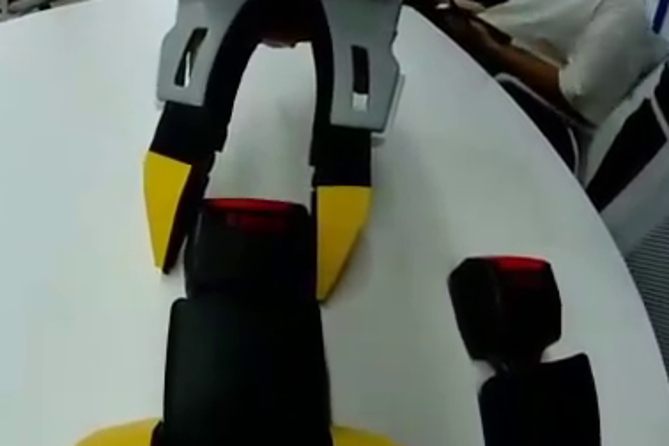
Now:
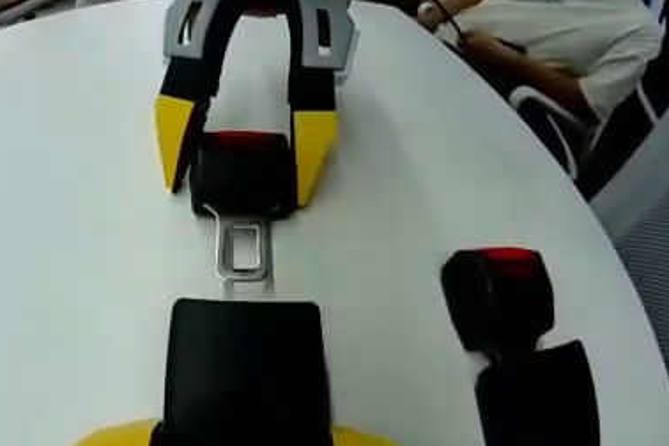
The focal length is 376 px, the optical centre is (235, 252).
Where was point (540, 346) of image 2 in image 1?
[546, 357]
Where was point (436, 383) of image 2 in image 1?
[440, 391]
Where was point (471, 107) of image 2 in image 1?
[484, 112]
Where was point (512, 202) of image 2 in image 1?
[522, 210]
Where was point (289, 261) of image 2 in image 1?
hidden
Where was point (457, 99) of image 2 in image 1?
[471, 104]
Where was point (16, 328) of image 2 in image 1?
[24, 323]
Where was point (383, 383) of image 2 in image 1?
[388, 389]
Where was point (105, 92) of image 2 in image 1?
[117, 87]
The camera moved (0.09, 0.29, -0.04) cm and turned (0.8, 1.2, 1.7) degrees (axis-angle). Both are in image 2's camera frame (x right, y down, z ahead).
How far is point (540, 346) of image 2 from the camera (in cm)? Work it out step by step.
Same point in image 1: (546, 357)
Lens distortion: too large to triangulate
Estimated depth ≈ 14.0 cm
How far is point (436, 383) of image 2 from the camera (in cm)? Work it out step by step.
Same point in image 1: (440, 391)
Lens distortion: too large to triangulate
Estimated depth ≈ 13.3 cm
